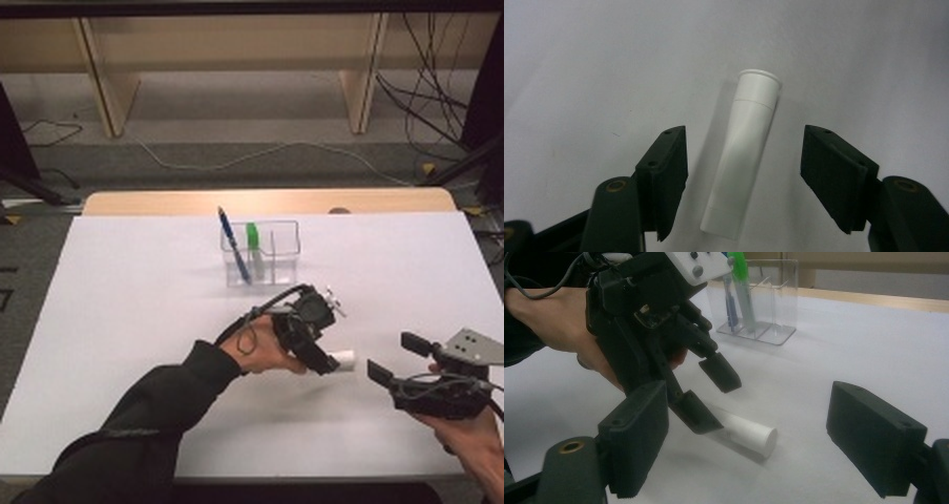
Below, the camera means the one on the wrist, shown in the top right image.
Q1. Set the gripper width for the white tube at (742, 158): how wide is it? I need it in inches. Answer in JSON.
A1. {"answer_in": 0.8}

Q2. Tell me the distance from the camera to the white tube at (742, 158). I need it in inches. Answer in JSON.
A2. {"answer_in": 4.7}

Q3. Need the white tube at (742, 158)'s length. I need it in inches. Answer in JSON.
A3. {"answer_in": 3.5}

